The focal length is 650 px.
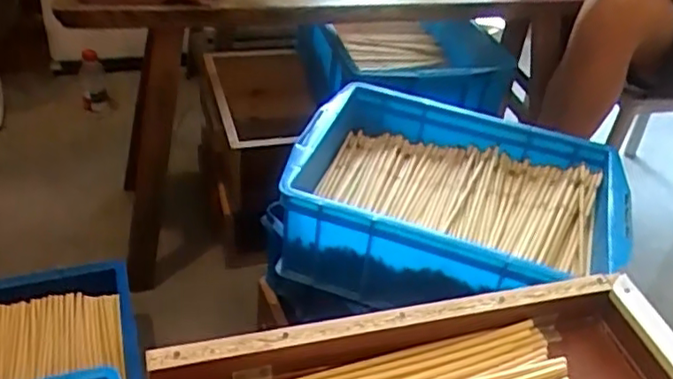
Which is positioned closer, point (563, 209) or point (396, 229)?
point (396, 229)

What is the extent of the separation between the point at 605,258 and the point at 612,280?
221 millimetres

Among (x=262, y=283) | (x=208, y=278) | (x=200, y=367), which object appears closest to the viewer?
(x=200, y=367)

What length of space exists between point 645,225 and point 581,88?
56.2 centimetres

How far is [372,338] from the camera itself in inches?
19.65

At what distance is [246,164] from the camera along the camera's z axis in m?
1.11

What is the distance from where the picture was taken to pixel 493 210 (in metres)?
0.89

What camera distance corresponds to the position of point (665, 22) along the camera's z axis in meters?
1.05

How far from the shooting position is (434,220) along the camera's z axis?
34.33 inches

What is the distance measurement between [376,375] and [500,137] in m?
0.55

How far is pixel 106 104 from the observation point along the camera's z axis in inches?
58.46

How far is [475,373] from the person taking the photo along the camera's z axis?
0.50 meters

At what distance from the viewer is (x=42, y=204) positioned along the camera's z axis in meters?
1.35

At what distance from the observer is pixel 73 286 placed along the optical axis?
999mm

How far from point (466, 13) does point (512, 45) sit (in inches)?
6.49

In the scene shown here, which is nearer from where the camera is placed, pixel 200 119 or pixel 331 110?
pixel 331 110

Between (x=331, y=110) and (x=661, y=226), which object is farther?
(x=661, y=226)

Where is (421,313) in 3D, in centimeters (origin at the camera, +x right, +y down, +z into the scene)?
(6.7, 9.8, 50.9)

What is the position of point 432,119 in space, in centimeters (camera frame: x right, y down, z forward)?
(14.4, -10.6, 97.1)

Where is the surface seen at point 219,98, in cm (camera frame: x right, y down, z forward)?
(-21.0, -16.2, 115.5)

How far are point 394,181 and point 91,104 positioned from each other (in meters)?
0.91

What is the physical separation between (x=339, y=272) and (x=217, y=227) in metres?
0.47

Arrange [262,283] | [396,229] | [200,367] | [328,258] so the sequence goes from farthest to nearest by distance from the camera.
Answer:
[262,283]
[328,258]
[396,229]
[200,367]
